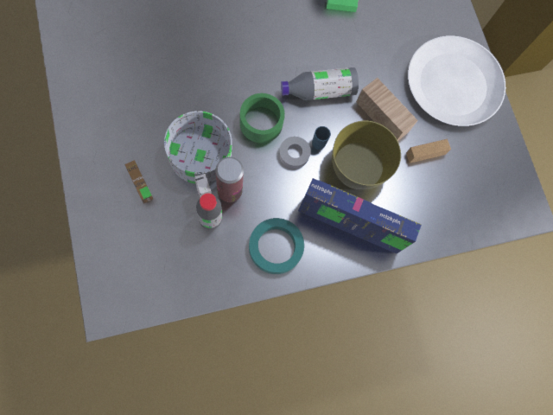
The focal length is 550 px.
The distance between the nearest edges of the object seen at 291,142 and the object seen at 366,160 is 5 cm.
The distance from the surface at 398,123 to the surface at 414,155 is 8 cm.
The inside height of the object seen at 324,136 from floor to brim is 5 cm.
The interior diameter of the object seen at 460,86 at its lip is 22 cm.
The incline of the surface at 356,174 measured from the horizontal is 0°.
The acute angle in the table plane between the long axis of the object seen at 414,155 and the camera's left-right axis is 15°.
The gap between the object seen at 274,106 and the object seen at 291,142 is 2 cm.
